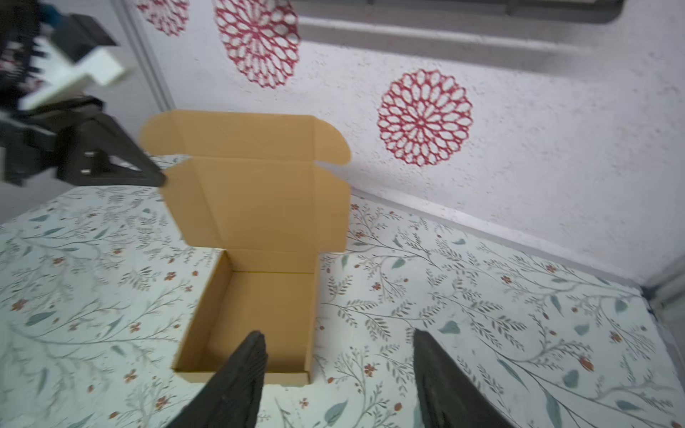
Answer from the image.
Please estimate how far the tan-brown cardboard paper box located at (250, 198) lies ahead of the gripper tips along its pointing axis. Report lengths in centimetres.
21.9 centimetres
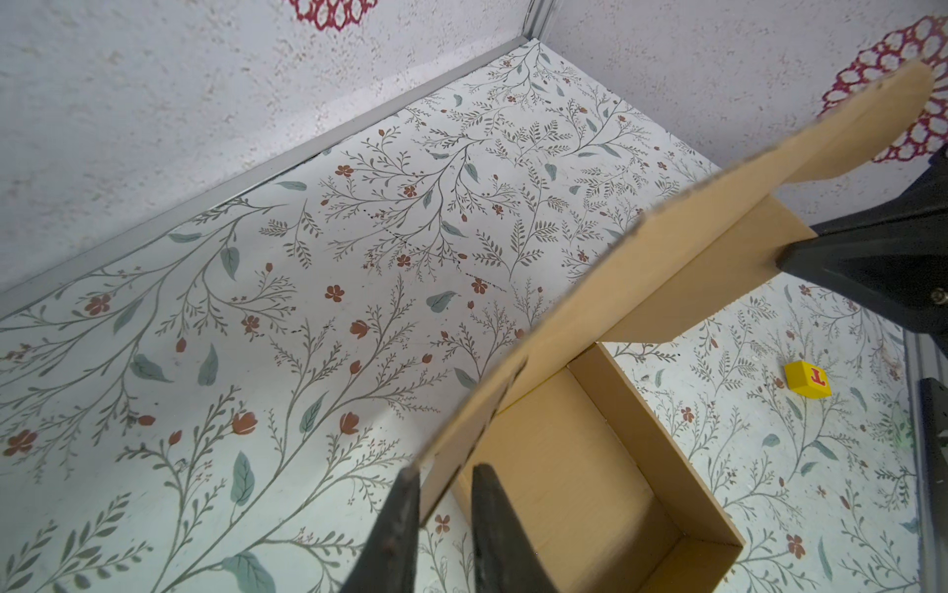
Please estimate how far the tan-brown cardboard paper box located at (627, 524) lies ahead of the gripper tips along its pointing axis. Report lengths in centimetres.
9.1 centimetres
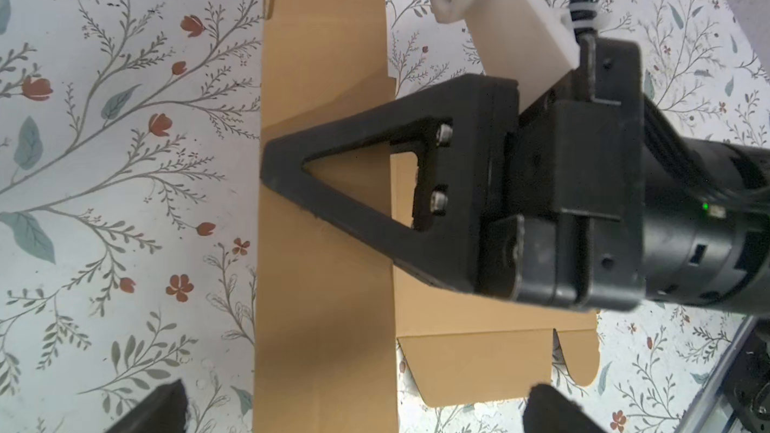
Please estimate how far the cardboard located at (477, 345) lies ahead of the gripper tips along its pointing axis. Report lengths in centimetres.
13.6 centimetres
